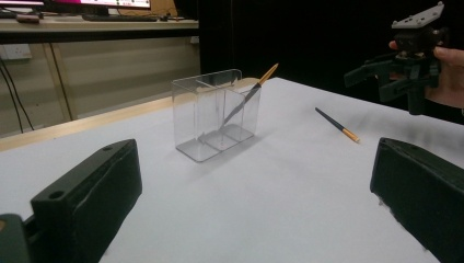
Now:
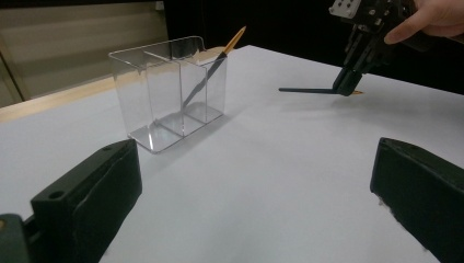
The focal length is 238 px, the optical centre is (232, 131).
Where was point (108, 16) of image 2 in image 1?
[150, 48]
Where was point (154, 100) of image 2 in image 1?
[203, 118]
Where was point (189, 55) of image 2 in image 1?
[229, 84]
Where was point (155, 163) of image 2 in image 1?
[199, 171]
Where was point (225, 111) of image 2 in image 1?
[256, 132]
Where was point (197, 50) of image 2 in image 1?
[235, 81]
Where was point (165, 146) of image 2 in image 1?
[206, 157]
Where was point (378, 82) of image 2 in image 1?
[399, 115]
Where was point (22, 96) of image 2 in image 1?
[70, 114]
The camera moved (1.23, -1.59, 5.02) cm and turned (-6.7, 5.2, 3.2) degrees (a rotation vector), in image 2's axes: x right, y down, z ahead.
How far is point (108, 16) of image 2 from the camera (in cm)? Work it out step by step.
Match in image 1: (150, 48)
Lens distortion: small
Without the rotation = (150, 48) rotated by (6.7, -5.2, -3.2) degrees = (114, 17)
Shift in x = 114 - 108 = 6 px, too small to triangulate
Depth ~ 139.2 cm
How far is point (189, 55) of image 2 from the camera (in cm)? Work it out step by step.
Match in image 1: (229, 84)
Lens distortion: small
Without the rotation = (229, 84) rotated by (6.7, -5.2, -3.2) degrees = (203, 55)
Shift in x = 203 - 189 = 14 px
Pixels from centre = 203 - 232 = -29 px
Depth = (focal length * move right - pixels from centre * move ahead) / shift = (238 * 1.23 - (-29) * 5.02) / 14 = (292.74 - (-145.58)) / 14 = 438.32 / 14 = 31.3 cm
